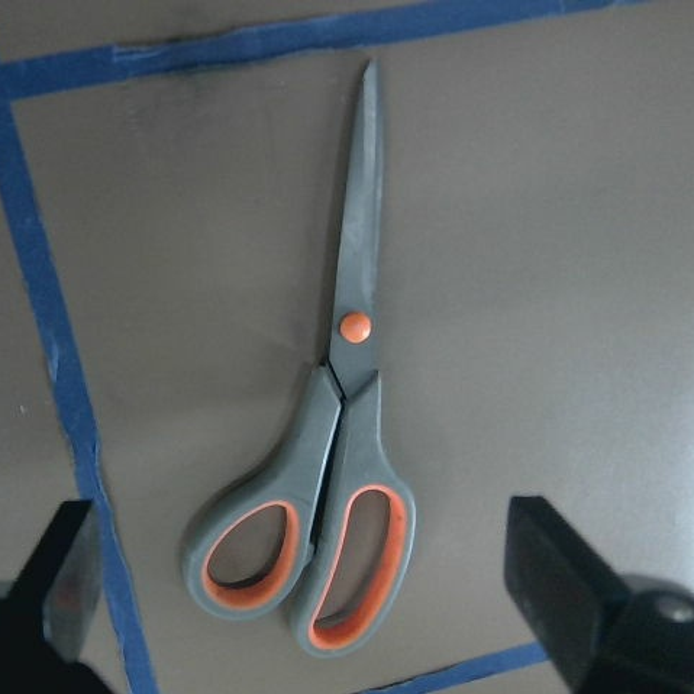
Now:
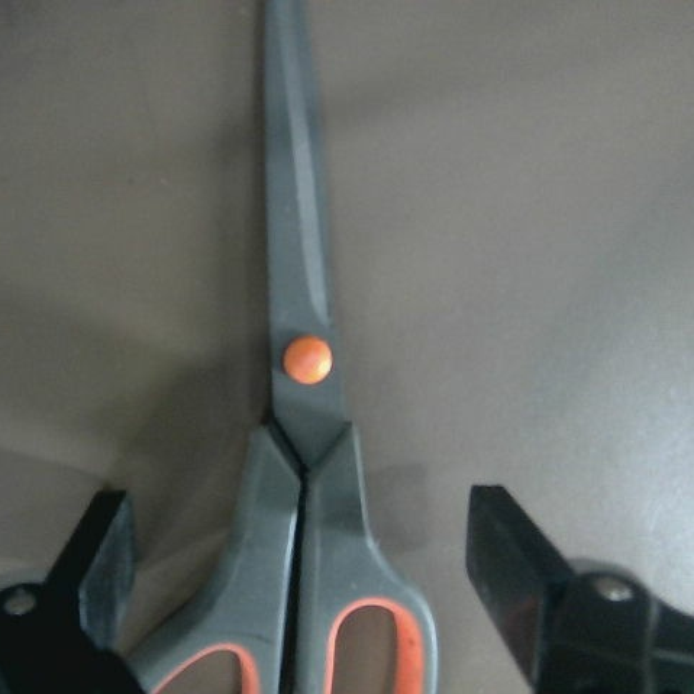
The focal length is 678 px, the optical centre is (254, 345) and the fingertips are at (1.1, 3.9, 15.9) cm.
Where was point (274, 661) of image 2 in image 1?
[310, 516]
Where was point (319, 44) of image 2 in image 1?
[394, 121]
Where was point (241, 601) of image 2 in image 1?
[292, 476]
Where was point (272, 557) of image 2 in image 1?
[316, 450]
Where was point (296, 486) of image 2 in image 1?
[338, 407]
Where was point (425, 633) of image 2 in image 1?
[409, 513]
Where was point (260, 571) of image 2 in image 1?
[307, 458]
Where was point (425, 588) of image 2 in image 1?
[412, 484]
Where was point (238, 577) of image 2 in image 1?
[293, 460]
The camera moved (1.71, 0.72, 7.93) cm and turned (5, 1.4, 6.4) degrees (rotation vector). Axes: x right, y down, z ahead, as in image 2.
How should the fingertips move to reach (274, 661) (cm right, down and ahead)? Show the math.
Same point in image 1: (310, 516)
Lens distortion: small
Corrected for the turn = (310, 516) rotated by (-5, -1.4, -6.4) degrees = (317, 573)
Shift in y = 573 - 661 = -88 px
Pixels from centre = 573 - 345 = 228 px
Depth = (focal length × move down - pixels from centre × move ahead) / shift = (678 × 0.72 - 228 × 7.93) / (-88) = (488.16 - 1808.04) / (-88) = -1319.88 / (-88) = 15.0 cm
Right of the camera = (x - centre x) × depth / focal length = (274 - 254) × 15.0 / 678 = 0.4 cm
Down from the camera = (y - centre y) × depth / focal length = (661 - 345) × 15.0 / 678 = 7.0 cm
Offset = (right, down, depth) - fingertips = (0.4, 7.0, 15.0) - (1.1, 3.9, 15.9) = (-0.7, 3.1, -0.9) cm
Between the fingers? no
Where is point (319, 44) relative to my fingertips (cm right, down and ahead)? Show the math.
Same point in image 1: (394, 121)
Lens distortion: small
Corrected for the turn = (394, 121) rotated by (-5, -1.4, -6.4) degrees = (352, 173)
Shift in y = 173 - 44 = 129 px
Pixels from centre = 173 - 345 = -172 px
Depth = (focal length × move down - pixels from centre × move ahead) / shift = (678 × 0.72 - (-172) × 7.93) / 129 = (488.16 - (-1363.96)) / 129 = 1852.12 / 129 = 14.4 cm
Right of the camera = (x - centre x) × depth / focal length = (319 - 254) × 14.4 / 678 = 1.4 cm
Down from the camera = (y - centre y) × depth / focal length = (44 - 345) × 14.4 / 678 = -6.4 cm
Offset = (right, down, depth) - fingertips = (1.4, -6.4, 14.4) - (1.1, 3.9, 15.9) = (0.3, -10.3, -1.5) cm
Between the fingers? no
